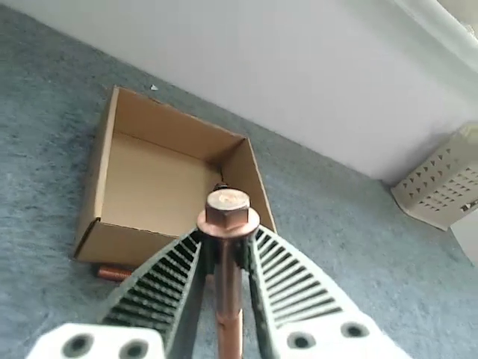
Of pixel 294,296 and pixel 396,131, pixel 396,131 is lower.
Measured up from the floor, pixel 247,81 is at 5.6 cm.
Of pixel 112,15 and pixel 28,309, pixel 28,309 is lower.
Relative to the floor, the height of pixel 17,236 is 0.0 cm.
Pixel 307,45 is 13.8 cm above the floor.
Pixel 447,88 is 19.6 cm above the floor.
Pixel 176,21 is 8.0 cm above the floor.
